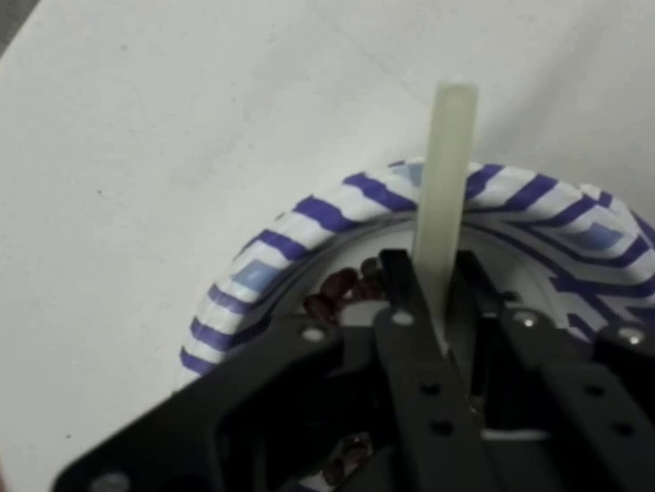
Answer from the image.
The 3D distance between the spot at pixel (x=582, y=268) and the spot at pixel (x=380, y=464) comes to 113 mm.
From the viewpoint of this photo, the spot at pixel (x=582, y=268) is 180 mm away.
The distance of the spot at pixel (x=417, y=418) from the spot at pixel (x=363, y=66) is about 122 mm.
The z-distance from the camera to the spot at pixel (x=363, y=66) is 186 mm.
The real-world distance between the spot at pixel (x=565, y=322) and the spot at pixel (x=52, y=125) is approximately 169 mm.
For the spot at pixel (x=52, y=125) versus the spot at pixel (x=417, y=418), closer to the camera is the spot at pixel (x=417, y=418).
The camera's distance to the spot at pixel (x=461, y=406) comes out to 95 mm.
Measured from the camera, the spot at pixel (x=380, y=464) is 91 mm away.
